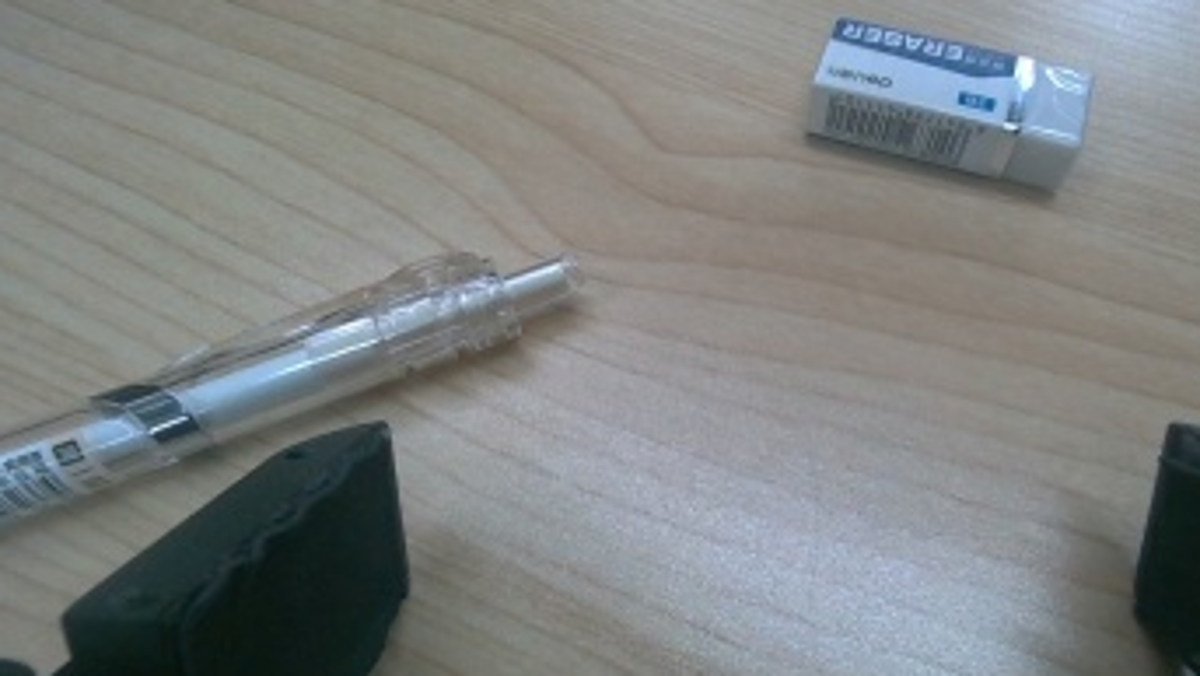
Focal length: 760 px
Query: Point to a white eraser, then give the depth in millimetres.
Result: 953,99, 120 millimeters
